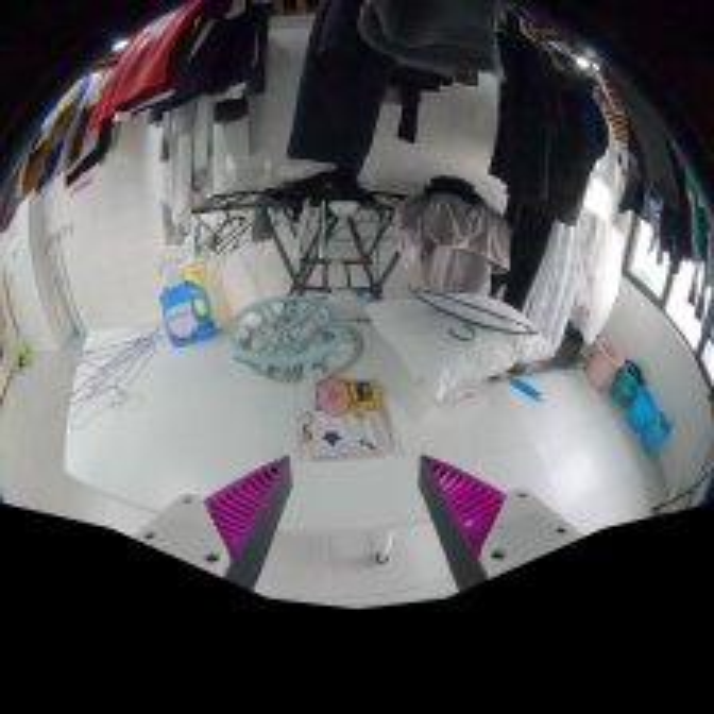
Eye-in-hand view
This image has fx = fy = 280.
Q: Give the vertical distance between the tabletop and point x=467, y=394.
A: 1.9 cm.
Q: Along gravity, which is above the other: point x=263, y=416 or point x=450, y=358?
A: Point x=450, y=358.
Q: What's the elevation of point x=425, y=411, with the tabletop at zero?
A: 0.0 cm.
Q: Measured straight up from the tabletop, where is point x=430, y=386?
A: 6.6 cm.
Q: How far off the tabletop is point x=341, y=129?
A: 53.2 cm.
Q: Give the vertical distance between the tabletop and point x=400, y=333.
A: 10.0 cm.
